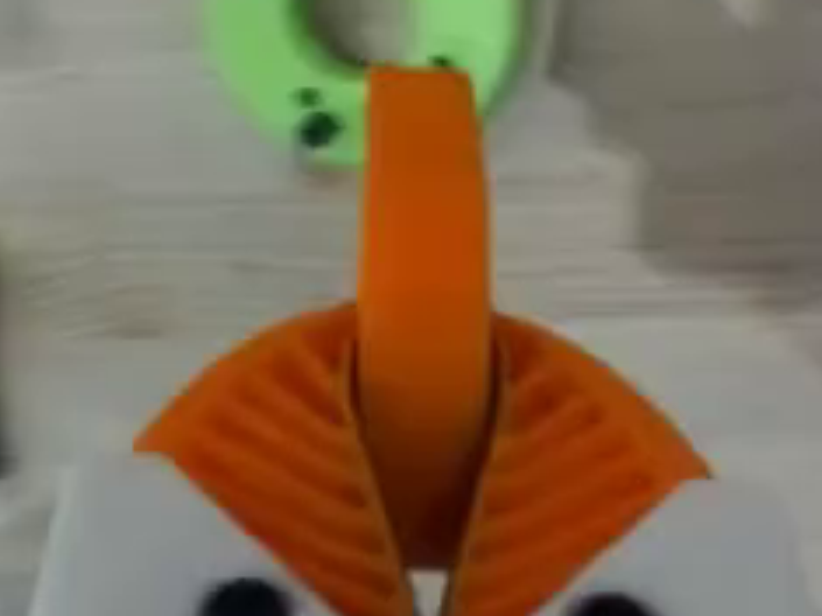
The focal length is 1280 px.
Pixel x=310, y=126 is 22 millimeters above the tabletop.
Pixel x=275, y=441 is 250 millimeters above the tabletop.
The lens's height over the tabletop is 348 millimeters.
